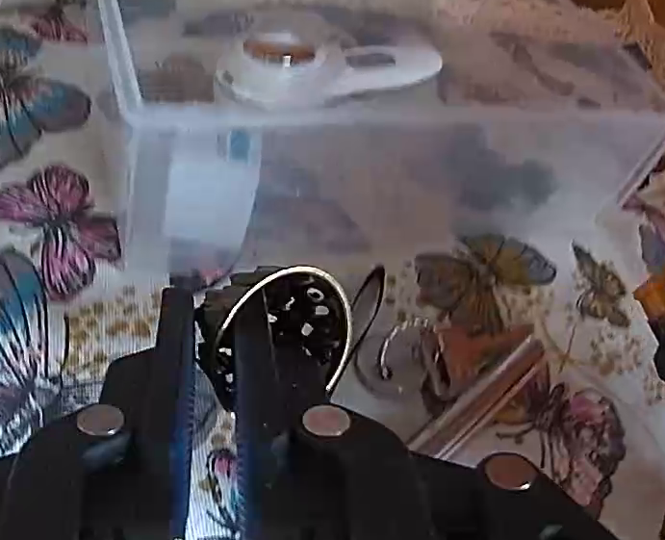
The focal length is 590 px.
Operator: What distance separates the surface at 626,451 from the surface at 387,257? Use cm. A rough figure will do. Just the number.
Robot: 13
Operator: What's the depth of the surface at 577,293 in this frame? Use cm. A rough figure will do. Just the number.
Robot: 26
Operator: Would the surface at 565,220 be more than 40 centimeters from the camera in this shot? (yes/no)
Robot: No
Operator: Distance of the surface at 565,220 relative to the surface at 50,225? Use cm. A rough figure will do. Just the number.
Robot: 23
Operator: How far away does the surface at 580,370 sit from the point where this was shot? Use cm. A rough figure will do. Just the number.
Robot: 23
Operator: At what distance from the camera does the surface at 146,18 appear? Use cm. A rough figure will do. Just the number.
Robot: 28
